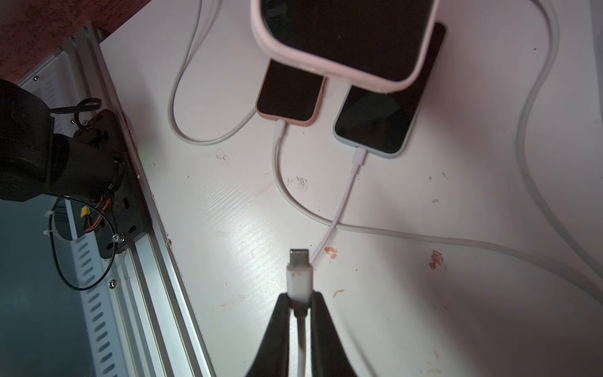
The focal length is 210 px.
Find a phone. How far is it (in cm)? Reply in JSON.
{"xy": [290, 97], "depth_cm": 24.5}
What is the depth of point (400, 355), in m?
0.179
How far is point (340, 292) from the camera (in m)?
0.200
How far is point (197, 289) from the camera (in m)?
0.234
